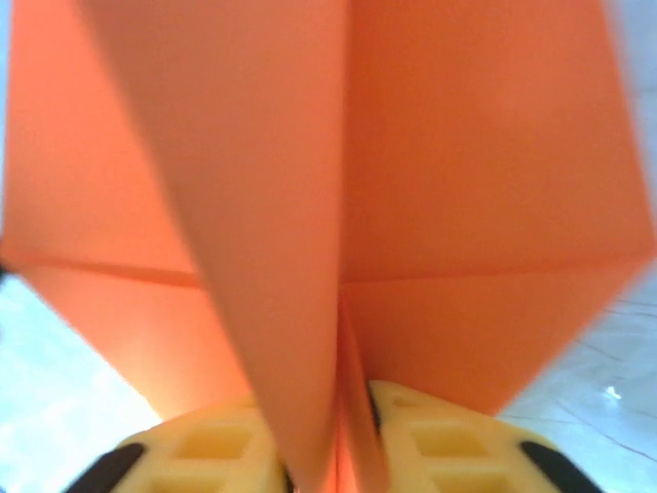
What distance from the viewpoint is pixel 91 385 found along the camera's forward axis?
0.153 meters

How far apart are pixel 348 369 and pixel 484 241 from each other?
3.7 cm

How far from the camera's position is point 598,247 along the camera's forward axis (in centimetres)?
7.1

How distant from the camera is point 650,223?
67 millimetres

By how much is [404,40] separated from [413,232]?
36mm

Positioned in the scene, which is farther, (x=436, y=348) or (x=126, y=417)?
(x=126, y=417)

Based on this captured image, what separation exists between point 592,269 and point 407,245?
3.4cm

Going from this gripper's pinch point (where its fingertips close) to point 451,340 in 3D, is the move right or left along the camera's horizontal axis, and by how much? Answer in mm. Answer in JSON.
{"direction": "right", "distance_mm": 25}

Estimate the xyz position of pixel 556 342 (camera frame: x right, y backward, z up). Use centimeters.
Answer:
(4.5, -7.8, -1.8)

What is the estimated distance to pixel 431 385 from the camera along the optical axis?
3.45 inches

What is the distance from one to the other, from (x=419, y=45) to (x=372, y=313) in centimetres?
5.4

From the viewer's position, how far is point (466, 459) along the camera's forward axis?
5.8 cm

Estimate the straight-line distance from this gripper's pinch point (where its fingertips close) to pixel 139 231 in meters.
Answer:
0.066

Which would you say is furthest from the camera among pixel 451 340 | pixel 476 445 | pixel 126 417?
pixel 126 417

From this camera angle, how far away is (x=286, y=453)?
7.0 centimetres

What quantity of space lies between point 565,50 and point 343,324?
0.063 m

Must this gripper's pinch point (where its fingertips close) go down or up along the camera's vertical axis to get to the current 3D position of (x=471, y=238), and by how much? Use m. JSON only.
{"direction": "up", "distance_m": 0.037}

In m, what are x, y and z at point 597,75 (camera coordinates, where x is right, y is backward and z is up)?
(0.043, -0.063, 0.027)

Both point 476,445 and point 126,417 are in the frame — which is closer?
point 476,445

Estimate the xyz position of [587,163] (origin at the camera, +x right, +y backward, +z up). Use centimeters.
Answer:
(4.4, -6.7, 1.4)

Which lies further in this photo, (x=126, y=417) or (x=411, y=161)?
(x=126, y=417)

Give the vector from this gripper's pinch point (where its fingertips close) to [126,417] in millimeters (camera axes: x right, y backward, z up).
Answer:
(-76, -59, -29)

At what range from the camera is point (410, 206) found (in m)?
0.082

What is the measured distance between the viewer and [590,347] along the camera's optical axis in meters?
0.075

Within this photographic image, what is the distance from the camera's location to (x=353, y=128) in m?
0.079

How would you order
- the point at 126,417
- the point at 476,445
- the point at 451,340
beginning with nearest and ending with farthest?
the point at 476,445 → the point at 451,340 → the point at 126,417

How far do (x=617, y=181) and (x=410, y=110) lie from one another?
0.037 meters
